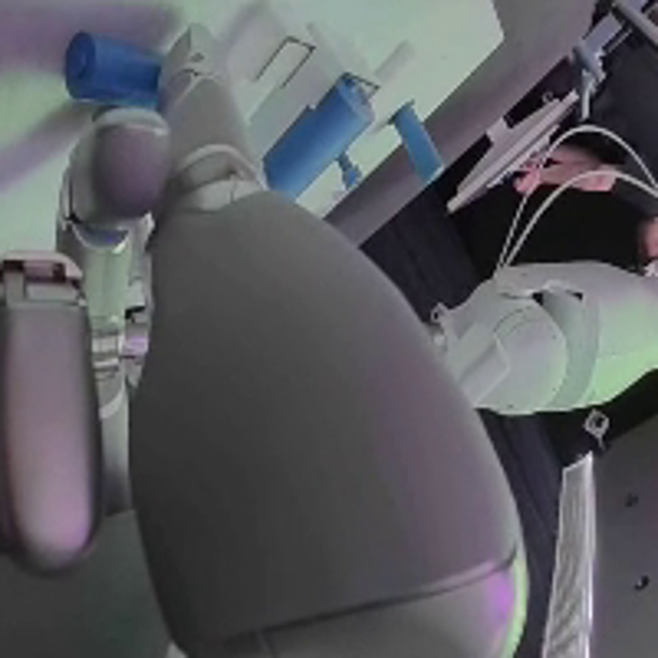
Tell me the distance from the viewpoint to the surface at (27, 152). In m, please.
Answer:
roughly 0.104 meters
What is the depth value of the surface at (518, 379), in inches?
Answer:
roughly 15.9 inches
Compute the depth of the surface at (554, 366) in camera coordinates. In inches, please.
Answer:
roughly 16.1 inches
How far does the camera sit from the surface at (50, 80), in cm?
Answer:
roughly 9.0 centimeters
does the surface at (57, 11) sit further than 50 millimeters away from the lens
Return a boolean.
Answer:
true
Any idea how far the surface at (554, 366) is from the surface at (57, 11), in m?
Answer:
roughly 0.441 meters
